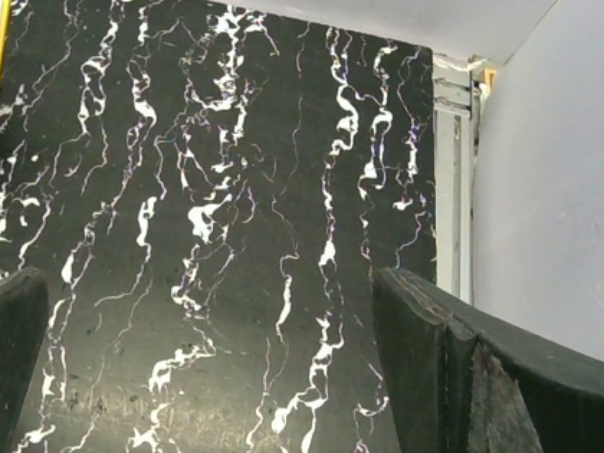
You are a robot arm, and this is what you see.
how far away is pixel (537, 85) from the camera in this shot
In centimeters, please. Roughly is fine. Its depth is about 61 centimeters.
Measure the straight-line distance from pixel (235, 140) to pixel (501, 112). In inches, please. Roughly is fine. That's roughly 12 inches.
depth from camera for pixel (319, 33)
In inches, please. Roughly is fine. That's 27 inches.
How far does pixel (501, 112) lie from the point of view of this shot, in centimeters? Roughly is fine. Approximately 67 centimeters.
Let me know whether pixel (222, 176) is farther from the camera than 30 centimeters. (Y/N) Y.
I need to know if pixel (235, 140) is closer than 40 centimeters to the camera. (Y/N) N.
